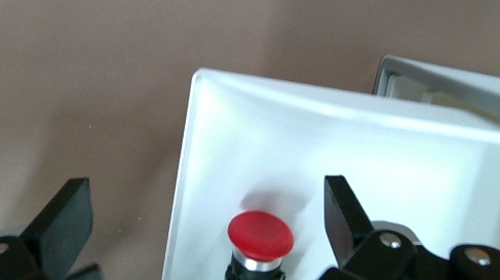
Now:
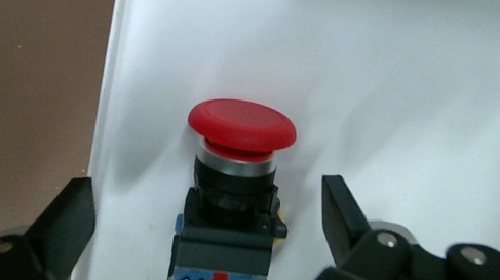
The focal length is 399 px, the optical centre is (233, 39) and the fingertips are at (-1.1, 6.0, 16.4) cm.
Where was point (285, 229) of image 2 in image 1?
out of view
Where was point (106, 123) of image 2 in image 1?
[177, 233]
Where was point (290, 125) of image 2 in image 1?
[289, 235]
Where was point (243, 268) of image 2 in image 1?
out of view
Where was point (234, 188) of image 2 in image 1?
[256, 277]
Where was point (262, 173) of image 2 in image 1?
[273, 268]
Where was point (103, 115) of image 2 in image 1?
[173, 223]
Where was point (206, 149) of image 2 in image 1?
[239, 251]
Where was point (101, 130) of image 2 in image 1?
[174, 237]
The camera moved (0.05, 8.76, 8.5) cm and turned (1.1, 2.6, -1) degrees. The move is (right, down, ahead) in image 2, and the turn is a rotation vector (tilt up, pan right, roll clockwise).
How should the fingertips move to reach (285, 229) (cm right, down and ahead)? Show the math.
In image 1: out of view, so can't triangulate
Depth ≈ 15.5 cm
Right of the camera = (x - centre x) * depth / focal length = (285 - 233) * 15.5 / 399 = 2.0 cm
Down from the camera = (y - centre y) * depth / focal length = (229 - 39) * 15.5 / 399 = 7.4 cm
From the fingertips = (right, down, depth) - fingertips = (2.0, 7.4, 15.5) - (-1.1, 6.0, 16.4) = (3.1, 1.4, -0.9) cm
Between the fingers? maybe
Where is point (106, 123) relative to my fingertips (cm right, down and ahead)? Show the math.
In image 1: (177, 233)
Lens distortion: small
Without the rotation = (177, 233) rotated by (-1.1, -2.6, 1) degrees = (154, 243)
Parallax in y = 243 - 123 = 120 px
Pixels from centre = 243 - 39 = 204 px
Depth = (focal length * move down - pixels from centre * move ahead) / parallax = (399 * 8.76 - 204 * 8.5) / 120 = (3495.24 - 1734) / 120 = 1761.24 / 120 = 14.7 cm
Right of the camera = (x - centre x) * depth / focal length = (106 - 233) * 14.7 / 399 = -4.7 cm
Down from the camera = (y - centre y) * depth / focal length = (123 - 39) * 14.7 / 399 = 3.1 cm
From the fingertips = (right, down, depth) - fingertips = (-4.7, 3.1, 14.7) - (-1.1, 6.0, 16.4) = (-3.6, -2.9, -1.7) cm
Between the fingers? no
